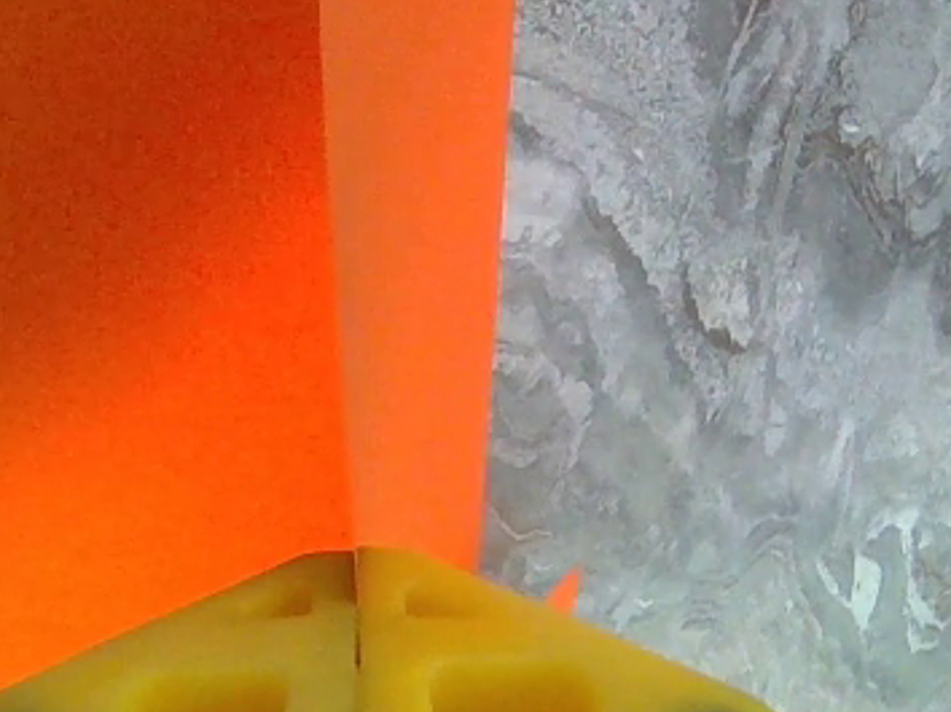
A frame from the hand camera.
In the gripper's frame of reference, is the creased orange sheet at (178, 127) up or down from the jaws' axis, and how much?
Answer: Move 2.7 cm up.
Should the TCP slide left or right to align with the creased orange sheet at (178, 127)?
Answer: From what I can see, left.
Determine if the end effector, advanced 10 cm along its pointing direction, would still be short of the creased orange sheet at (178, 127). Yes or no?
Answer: no
